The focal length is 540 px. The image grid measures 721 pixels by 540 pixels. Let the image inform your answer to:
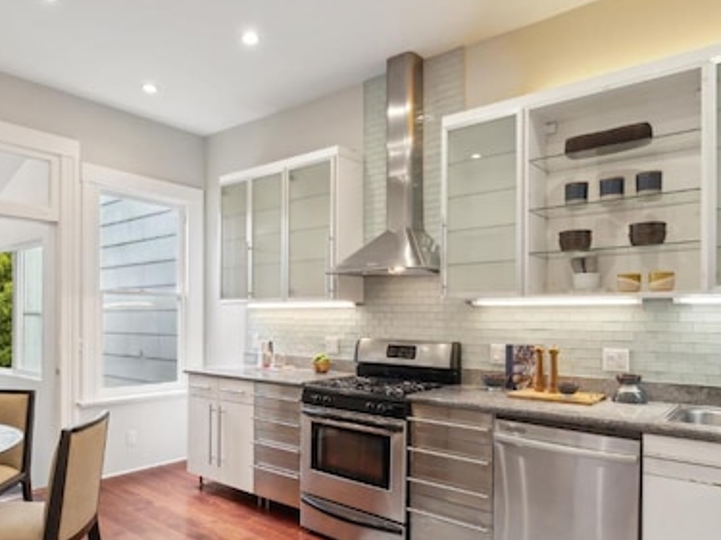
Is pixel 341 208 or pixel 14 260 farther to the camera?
pixel 14 260

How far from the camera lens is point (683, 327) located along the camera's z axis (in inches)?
115

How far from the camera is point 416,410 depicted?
3001 millimetres

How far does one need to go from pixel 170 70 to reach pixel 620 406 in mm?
3605

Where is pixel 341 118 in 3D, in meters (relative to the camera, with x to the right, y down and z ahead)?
(-0.17, -1.18, 4.42)

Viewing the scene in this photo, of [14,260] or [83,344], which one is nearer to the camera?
[83,344]

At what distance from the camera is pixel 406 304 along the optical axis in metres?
3.91

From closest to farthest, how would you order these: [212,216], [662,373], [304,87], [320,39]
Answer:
[662,373] < [320,39] < [304,87] < [212,216]

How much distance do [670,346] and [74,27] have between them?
3.88 m

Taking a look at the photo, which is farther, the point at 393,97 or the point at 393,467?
the point at 393,97

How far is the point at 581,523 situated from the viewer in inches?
96.2

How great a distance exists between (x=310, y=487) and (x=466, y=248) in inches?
70.5

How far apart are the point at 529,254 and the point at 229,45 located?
2335 millimetres

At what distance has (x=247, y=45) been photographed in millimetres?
3668

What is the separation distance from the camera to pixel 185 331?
16.5 feet

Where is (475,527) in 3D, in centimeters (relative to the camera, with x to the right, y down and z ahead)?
(59, 133, 273)

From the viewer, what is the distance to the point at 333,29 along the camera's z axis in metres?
3.55

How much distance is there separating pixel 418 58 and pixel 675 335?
7.84 ft

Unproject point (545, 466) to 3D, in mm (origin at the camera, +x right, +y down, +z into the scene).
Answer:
(856, 928, 2559)

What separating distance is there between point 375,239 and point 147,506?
2.52 meters

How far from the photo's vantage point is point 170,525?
3.33 meters

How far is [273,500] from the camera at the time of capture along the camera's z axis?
3.65 m

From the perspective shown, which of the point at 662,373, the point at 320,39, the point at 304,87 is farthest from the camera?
the point at 304,87
